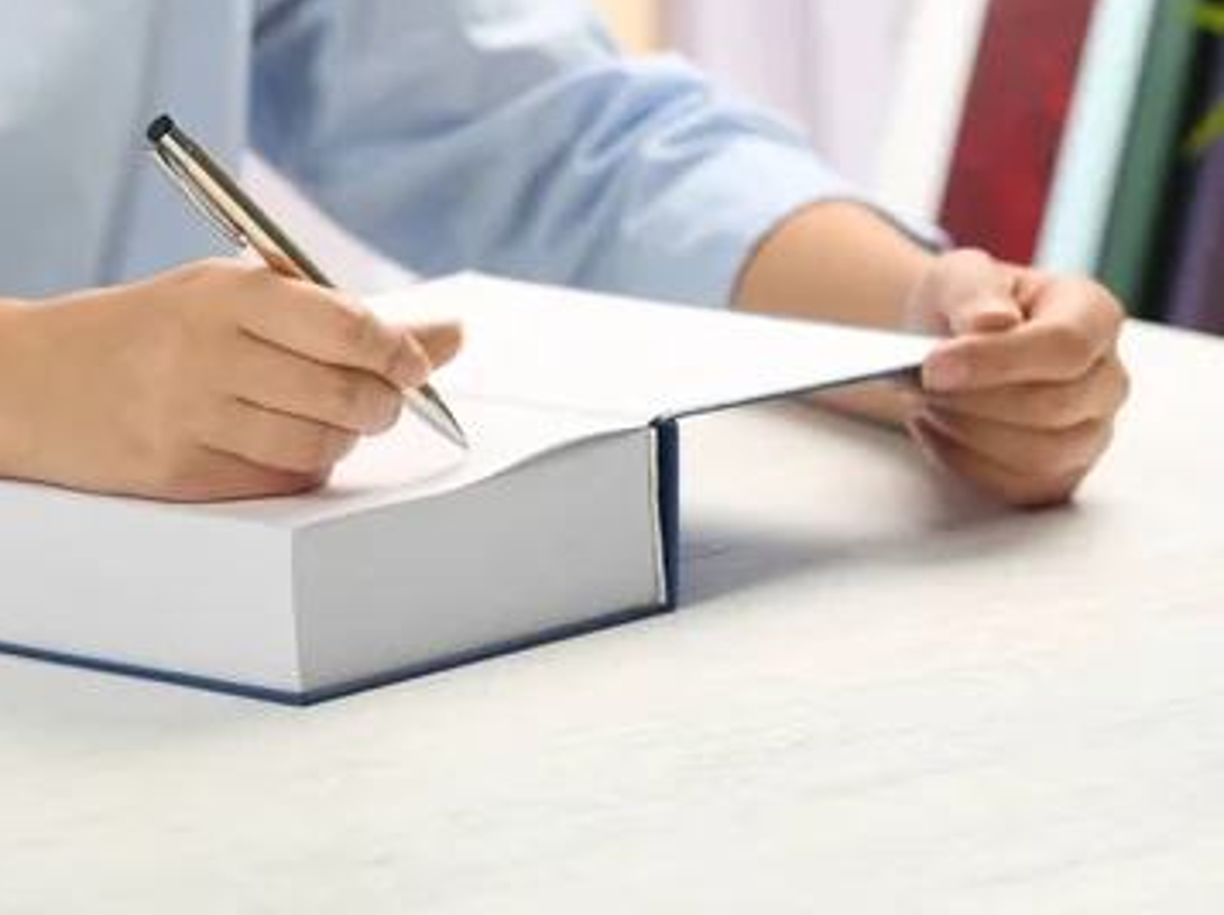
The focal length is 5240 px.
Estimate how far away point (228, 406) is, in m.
1.583
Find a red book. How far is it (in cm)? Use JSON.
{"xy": [1030, 49], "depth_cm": 263.5}
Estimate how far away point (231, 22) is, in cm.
212.7
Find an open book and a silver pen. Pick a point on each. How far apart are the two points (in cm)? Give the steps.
Open book: at (365, 532), depth: about 156.3 cm
Silver pen: at (262, 238), depth: about 160.0 cm
Offset across the image: about 9.3 cm
Depth offset = 160.0 - 156.3 = 3.7 cm
Straight-line distance = sqrt(offset across the image^2 + depth offset^2) = sqrt(9.3^2 + 3.7^2) = 10.0 cm
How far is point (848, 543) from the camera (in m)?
1.725
